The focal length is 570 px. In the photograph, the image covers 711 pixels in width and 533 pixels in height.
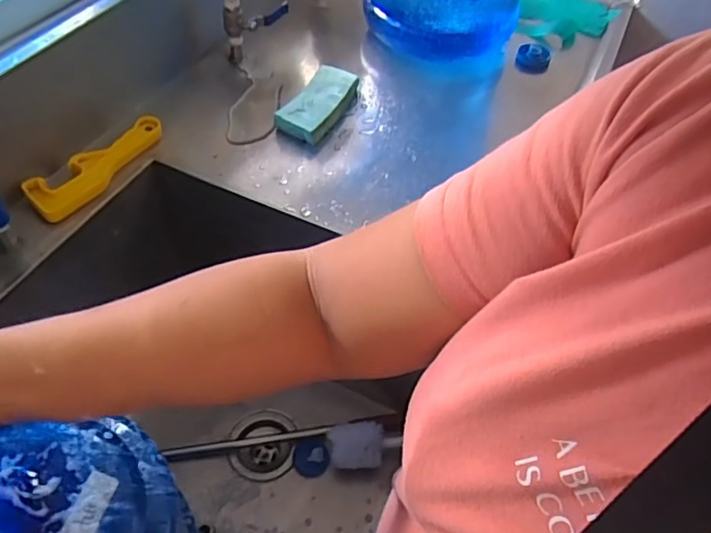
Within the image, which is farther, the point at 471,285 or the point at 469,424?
the point at 471,285

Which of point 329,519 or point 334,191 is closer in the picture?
point 334,191

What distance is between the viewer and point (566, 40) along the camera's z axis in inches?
39.30

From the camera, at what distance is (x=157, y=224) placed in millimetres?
798

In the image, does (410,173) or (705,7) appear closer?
(410,173)

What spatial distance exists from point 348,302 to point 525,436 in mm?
126

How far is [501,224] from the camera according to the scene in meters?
0.262

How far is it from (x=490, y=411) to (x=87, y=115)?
0.725 m

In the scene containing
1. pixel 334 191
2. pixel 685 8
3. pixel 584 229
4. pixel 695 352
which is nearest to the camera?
pixel 695 352

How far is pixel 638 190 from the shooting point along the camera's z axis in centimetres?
21.2

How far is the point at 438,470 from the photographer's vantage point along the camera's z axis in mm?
262

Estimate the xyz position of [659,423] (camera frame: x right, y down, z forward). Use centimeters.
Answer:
(10.5, 5.4, 19.9)

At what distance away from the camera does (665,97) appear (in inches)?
8.51

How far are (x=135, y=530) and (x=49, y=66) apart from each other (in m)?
0.536

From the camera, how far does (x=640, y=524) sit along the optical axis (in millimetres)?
191

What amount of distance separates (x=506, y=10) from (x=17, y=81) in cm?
70.2

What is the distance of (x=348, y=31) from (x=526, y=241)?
0.911m

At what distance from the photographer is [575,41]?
3.346ft

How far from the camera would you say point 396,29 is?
943 millimetres

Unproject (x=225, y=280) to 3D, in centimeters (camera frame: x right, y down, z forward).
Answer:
(-7.9, 0.9, 35.2)

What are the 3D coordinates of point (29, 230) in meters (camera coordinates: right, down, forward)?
(-0.391, -0.043, 0.688)

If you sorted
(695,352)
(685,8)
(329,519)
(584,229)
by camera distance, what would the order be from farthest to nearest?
(685,8)
(329,519)
(584,229)
(695,352)

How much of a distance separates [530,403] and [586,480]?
0.034 m
